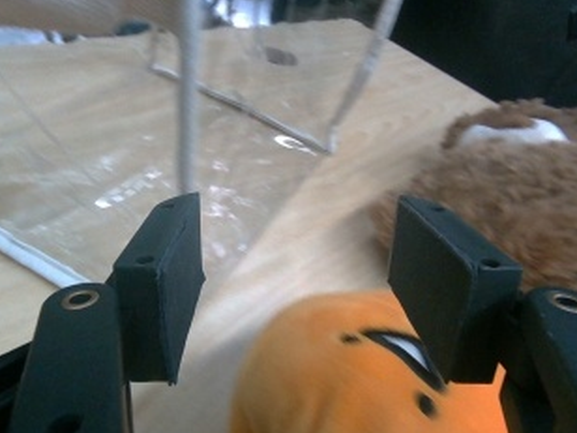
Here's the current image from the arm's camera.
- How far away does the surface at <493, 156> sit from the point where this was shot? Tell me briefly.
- 24.2cm, roughly.
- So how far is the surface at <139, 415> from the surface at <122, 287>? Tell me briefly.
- 14.4cm or so.
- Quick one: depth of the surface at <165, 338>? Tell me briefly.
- Somewhere near 7.4cm.
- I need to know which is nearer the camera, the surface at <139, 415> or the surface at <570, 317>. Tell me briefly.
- The surface at <570, 317>.
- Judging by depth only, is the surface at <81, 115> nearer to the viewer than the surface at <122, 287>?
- no
